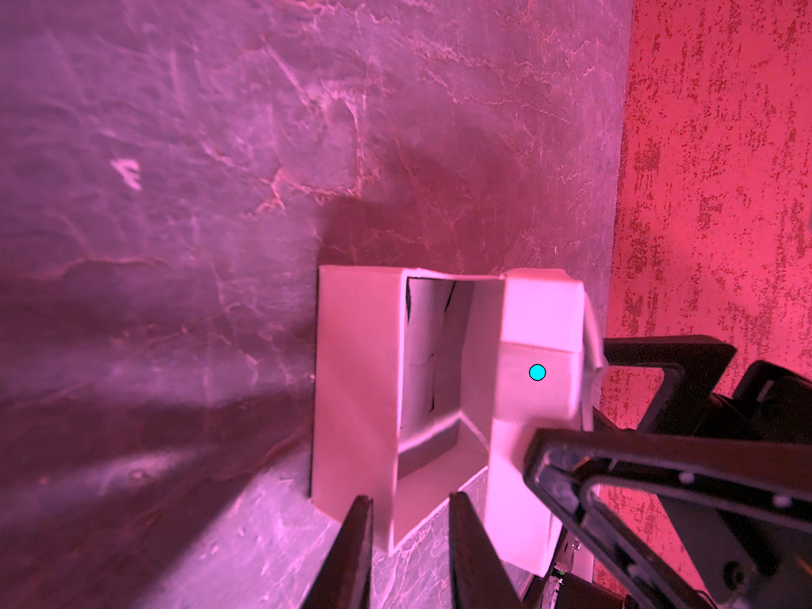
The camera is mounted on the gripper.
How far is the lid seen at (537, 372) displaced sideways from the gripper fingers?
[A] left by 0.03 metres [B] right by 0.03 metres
B
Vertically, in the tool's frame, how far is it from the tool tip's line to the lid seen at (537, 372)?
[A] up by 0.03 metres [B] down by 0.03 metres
A
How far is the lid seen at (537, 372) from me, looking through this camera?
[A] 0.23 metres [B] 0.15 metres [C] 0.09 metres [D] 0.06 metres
C
